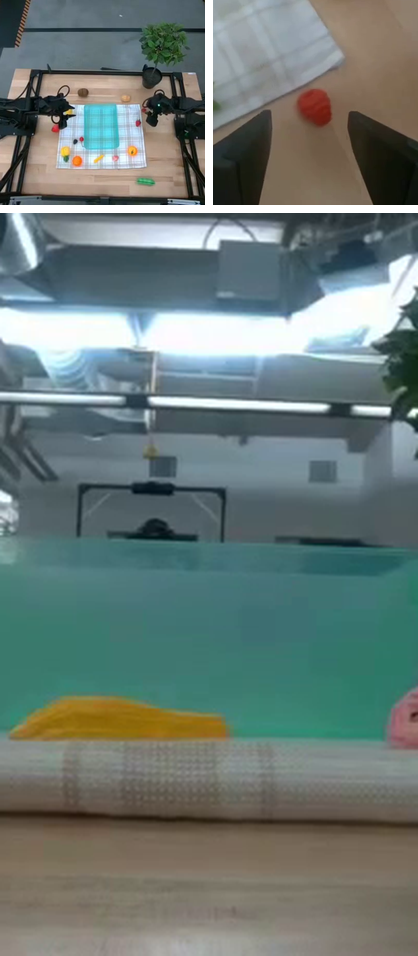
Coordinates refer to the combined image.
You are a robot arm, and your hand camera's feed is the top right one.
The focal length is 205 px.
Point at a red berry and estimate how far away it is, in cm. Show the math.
Position in the image: (314, 106)
Opposite edges: (314, 89), (314, 124)
Apparent span = 124 - 89 = 35 px
Physical span ≈ 2.6 cm
Depth = focal length × physical span / apparent span = 205 × 2.6 / 35 = 15.2 cm
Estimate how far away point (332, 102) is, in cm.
15.7
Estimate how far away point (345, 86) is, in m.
0.161
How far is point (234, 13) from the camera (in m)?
0.164
